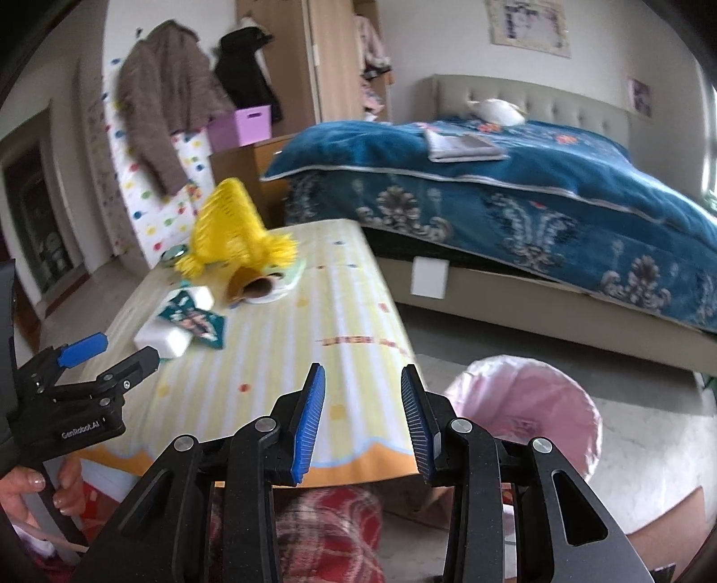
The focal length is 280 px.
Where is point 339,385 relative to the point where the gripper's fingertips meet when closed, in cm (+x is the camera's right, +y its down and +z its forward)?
(-2.0, 3.2, 9.7)

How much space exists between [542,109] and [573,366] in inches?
81.74

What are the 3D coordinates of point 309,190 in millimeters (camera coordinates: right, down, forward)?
(-137, -294, 661)

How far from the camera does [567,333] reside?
1.895 ft

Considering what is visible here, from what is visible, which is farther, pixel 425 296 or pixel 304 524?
pixel 425 296

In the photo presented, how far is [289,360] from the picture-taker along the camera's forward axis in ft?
0.826

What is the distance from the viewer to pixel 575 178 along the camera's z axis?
361 mm

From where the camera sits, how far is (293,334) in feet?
0.919

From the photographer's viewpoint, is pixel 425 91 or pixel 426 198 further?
pixel 425 91

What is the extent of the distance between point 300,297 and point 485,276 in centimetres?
45.4

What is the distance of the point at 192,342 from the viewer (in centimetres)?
28.0

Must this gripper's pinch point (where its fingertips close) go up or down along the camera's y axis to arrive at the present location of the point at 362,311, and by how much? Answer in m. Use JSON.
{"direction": "up", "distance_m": 0.029}

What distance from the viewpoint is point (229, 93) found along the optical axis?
119.2 cm

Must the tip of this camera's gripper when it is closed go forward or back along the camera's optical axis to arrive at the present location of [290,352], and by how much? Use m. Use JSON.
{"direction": "forward", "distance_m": 0.132}

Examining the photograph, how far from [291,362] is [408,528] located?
0.457 meters

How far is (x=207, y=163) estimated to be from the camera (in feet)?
4.517

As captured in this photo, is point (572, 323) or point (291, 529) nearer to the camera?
point (291, 529)

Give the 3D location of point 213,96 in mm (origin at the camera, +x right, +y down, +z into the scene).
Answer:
(-878, -1223, 1100)

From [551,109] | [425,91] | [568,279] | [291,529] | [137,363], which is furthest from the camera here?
[425,91]

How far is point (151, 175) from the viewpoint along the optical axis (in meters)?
1.049

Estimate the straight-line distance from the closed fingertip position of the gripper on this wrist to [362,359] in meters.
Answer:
0.122

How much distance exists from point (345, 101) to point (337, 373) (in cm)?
194.9

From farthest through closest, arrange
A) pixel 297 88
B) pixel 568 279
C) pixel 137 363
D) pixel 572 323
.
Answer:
1. pixel 297 88
2. pixel 572 323
3. pixel 568 279
4. pixel 137 363

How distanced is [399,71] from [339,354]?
2.734m

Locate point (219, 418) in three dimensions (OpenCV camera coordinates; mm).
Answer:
(-123, 98, 201)

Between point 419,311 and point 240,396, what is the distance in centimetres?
77.1

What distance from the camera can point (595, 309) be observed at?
0.498 m
